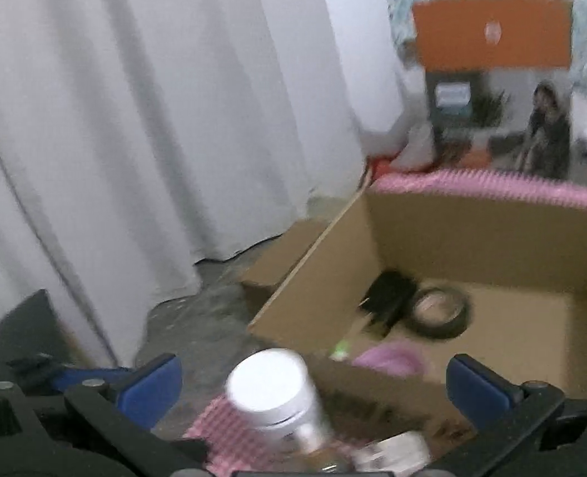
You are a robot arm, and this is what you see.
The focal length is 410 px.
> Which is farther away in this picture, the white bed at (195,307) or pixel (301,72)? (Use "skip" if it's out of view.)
skip
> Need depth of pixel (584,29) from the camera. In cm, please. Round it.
120 centimeters
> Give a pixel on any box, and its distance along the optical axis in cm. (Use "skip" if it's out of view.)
(519,311), 36 centimeters
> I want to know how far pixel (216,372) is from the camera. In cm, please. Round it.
106 centimeters
